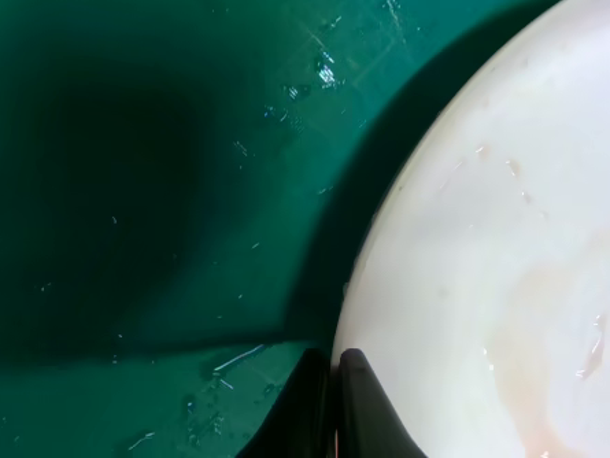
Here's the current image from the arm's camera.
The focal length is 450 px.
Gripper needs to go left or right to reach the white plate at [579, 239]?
Right
